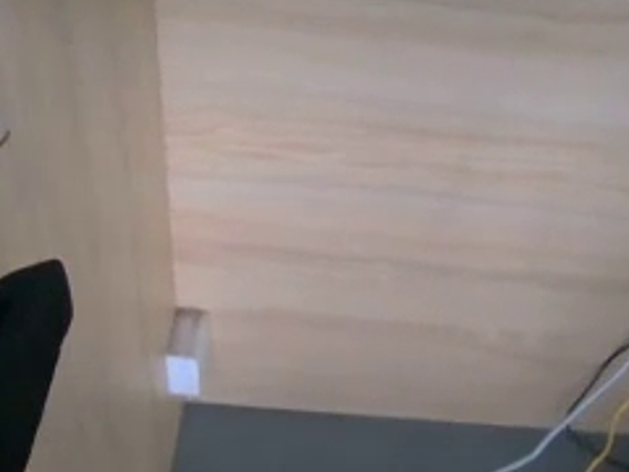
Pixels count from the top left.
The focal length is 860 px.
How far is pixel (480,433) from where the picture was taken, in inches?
52.2 in
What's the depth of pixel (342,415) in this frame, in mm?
1340 mm
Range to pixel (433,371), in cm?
126.9 cm
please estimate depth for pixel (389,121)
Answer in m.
0.981 m
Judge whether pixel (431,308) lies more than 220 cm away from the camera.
no
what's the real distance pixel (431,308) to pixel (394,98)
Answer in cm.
33.4 cm
